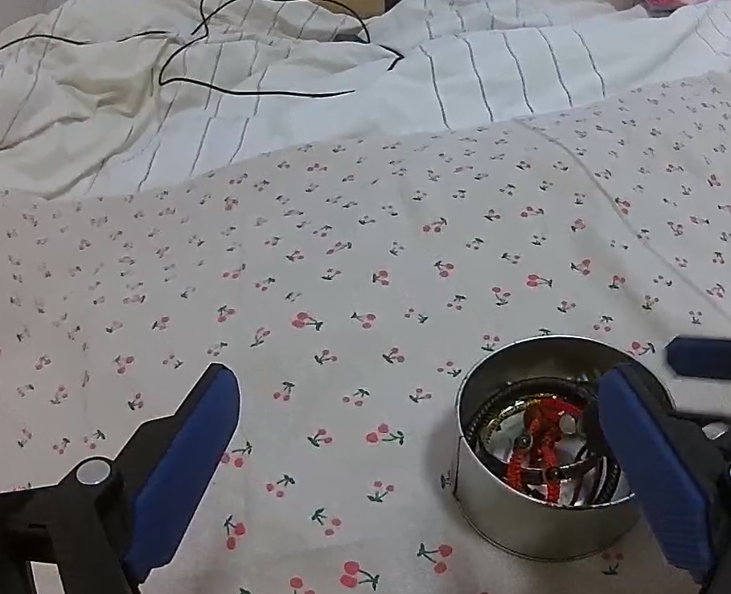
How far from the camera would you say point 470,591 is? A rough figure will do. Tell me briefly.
180 mm, roughly.
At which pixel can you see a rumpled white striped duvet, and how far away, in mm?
298,122, 534 mm
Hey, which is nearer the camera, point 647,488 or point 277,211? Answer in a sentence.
It looks like point 647,488 is nearer.
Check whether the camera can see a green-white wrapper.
No.
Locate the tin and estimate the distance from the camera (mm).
540,509, 163 mm
